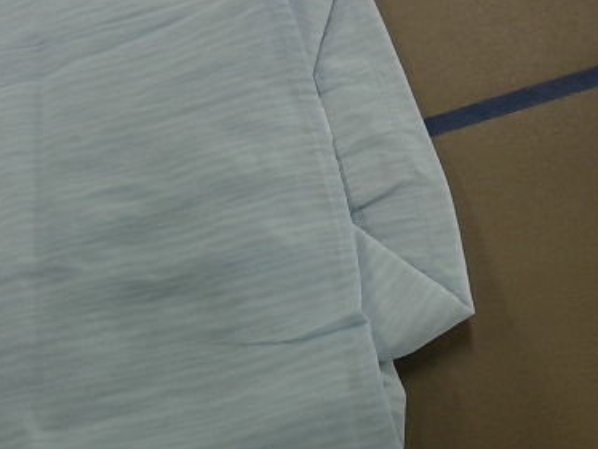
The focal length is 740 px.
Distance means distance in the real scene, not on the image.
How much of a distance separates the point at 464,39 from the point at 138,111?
16.4cm

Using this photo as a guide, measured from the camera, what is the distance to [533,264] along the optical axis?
30.8 cm

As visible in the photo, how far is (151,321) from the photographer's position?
33.2 centimetres

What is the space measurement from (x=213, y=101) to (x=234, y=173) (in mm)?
43

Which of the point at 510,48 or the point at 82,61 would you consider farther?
the point at 82,61

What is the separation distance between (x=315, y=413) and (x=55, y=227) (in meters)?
0.158

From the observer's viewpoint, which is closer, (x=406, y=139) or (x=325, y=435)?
(x=325, y=435)

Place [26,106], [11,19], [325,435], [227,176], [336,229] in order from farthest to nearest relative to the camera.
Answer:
[11,19] → [26,106] → [227,176] → [336,229] → [325,435]

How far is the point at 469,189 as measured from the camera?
325 mm

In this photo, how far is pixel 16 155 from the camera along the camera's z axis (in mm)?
381

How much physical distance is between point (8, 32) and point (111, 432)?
0.237m

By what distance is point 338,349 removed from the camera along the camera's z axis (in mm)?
310

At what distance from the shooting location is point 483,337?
301 mm

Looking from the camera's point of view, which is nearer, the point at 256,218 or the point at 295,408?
the point at 295,408

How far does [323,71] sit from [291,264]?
0.099 m

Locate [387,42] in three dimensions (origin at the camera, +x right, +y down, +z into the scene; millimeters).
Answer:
(42, -87, 358)

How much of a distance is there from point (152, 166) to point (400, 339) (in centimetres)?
14.7

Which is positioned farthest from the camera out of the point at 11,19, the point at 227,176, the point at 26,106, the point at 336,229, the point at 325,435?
the point at 11,19

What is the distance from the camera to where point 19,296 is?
1.148 feet

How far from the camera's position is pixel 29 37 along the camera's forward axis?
41.1 cm

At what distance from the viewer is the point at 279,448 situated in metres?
0.301

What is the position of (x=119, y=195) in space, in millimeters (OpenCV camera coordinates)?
(-88, -14, 358)

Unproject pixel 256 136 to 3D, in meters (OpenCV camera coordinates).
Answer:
(-0.020, -0.042, 0.354)
